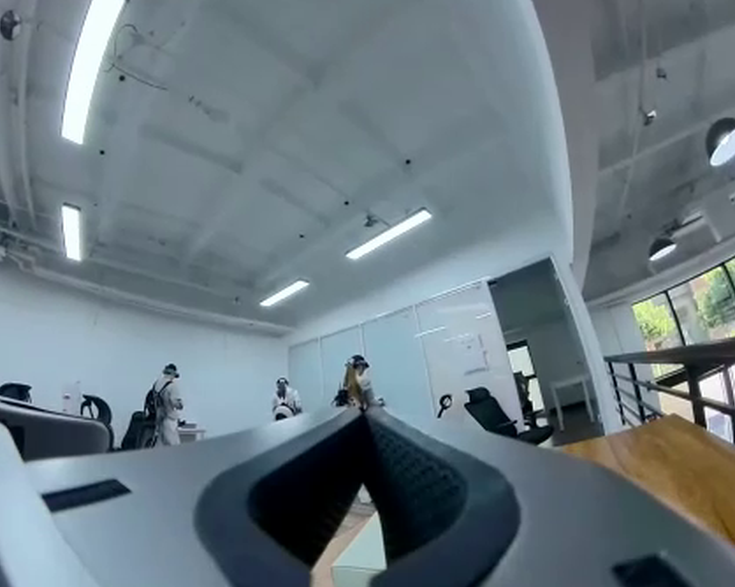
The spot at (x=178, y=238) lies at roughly 3.80 meters from the camera.
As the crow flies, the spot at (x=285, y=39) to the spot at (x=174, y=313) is 4.57 meters.
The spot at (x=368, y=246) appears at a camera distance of 3.21 meters.
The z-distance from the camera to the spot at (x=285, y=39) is 1.65 meters.
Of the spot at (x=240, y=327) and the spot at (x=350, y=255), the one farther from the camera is the spot at (x=240, y=327).
